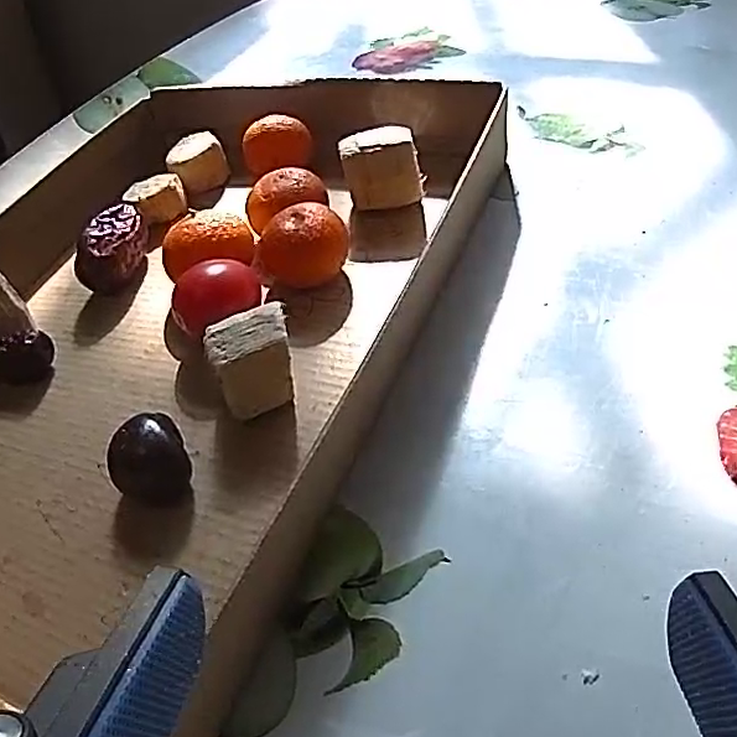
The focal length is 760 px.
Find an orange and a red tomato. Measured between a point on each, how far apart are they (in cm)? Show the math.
Orange: at (304, 244), depth ≈ 26.4 cm
Red tomato: at (213, 289), depth ≈ 24.7 cm
Offset across the image ≈ 3.3 cm
Depth offset = 26.4 - 24.7 = 1.7 cm
Distance = √(offset across the image² + depth offset²) = √(3.3² + 1.7²) = 3.7 cm
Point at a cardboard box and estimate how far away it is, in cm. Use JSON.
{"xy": [0, 558], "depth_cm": 20.5}
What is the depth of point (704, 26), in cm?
45.2
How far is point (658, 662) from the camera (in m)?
0.16
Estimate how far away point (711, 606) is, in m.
0.10
